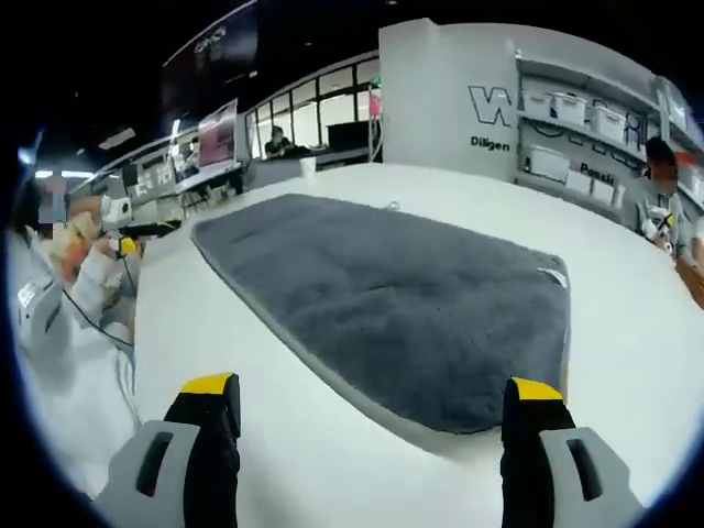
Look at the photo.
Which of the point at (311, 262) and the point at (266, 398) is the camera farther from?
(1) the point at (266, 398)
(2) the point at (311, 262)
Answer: 2
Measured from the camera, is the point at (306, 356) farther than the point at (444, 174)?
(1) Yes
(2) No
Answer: 2
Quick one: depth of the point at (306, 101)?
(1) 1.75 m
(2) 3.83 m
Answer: 2
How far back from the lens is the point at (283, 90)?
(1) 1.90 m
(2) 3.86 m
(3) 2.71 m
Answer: 2
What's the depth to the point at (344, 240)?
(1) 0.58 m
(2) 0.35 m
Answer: 2
